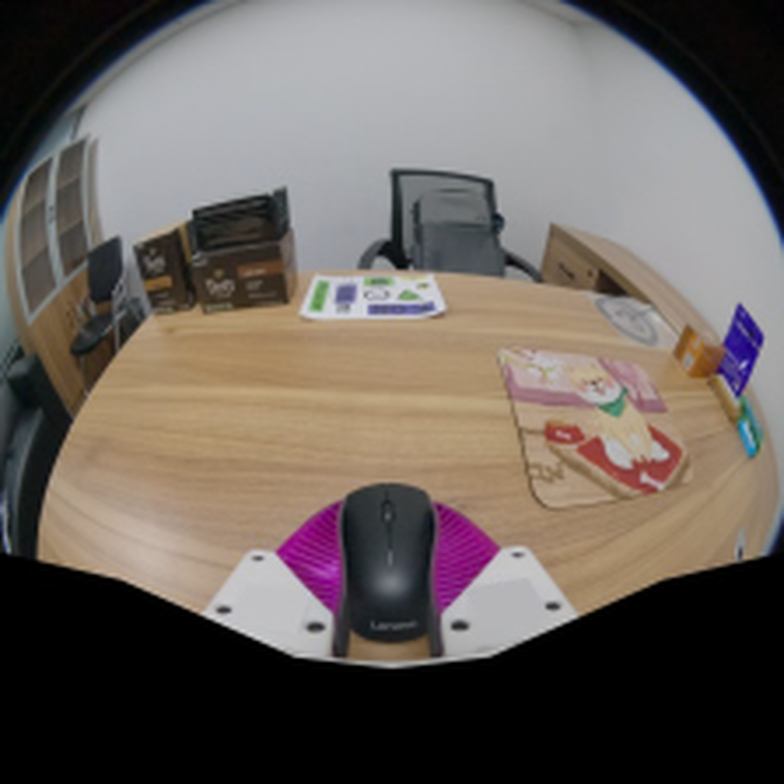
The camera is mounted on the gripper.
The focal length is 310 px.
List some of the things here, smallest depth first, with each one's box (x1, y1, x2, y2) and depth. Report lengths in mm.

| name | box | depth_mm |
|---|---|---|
| dog print mouse pad | [497, 350, 693, 508] | 269 |
| brown cardboard box | [133, 220, 196, 315] | 338 |
| brown cardboard box | [192, 231, 298, 315] | 376 |
| white sticker sheet | [301, 273, 444, 318] | 440 |
| gray backpack | [410, 189, 504, 276] | 952 |
| black mesh office chair | [357, 168, 542, 284] | 980 |

